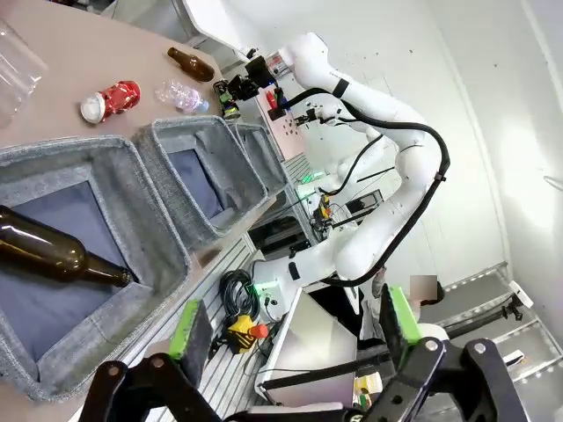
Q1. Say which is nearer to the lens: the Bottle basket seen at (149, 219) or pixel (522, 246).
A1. Bottle basket seen at (149, 219)

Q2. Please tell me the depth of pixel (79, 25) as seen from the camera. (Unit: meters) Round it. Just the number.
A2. 0.44

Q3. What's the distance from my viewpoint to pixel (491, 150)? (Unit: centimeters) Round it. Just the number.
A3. 285

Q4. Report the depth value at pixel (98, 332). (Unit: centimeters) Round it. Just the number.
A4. 32

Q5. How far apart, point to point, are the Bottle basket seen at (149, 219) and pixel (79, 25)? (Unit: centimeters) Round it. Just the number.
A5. 42

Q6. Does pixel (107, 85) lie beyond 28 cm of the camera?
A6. yes

